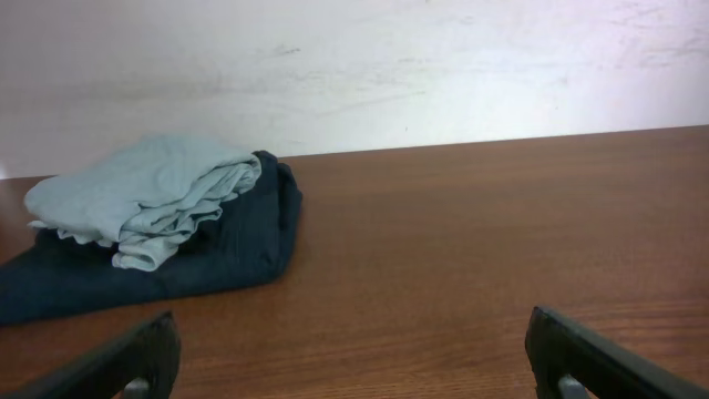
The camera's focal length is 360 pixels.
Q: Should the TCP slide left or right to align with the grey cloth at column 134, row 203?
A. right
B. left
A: B. left
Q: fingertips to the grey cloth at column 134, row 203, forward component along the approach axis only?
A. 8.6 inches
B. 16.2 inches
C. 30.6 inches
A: A. 8.6 inches
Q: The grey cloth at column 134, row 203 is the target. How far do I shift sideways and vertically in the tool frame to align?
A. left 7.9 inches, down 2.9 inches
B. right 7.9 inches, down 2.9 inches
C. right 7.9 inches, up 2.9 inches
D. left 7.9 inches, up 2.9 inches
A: A. left 7.9 inches, down 2.9 inches
